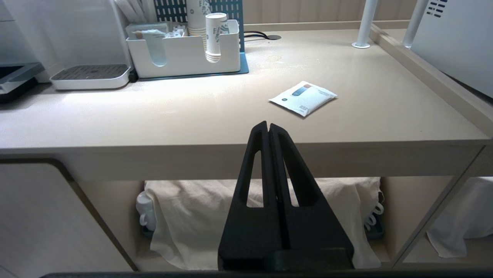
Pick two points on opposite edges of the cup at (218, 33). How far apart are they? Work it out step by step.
Actual size ≈ 5.5 cm
Endpoints: (206, 33), (228, 33)
Apparent size = 228 - 206 = 22 px
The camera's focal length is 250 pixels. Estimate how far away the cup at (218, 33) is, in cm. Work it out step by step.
Distance = focal length · actual size / apparent size = 250 · 5.5 / 22 = 62.5 cm
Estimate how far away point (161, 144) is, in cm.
45.6
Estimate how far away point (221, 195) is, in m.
0.765
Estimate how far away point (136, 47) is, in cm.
62.0
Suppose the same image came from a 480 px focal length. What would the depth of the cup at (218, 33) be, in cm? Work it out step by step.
Distance = focal length · actual size / apparent size = 480 · 5.5 / 22 = 120.0 cm
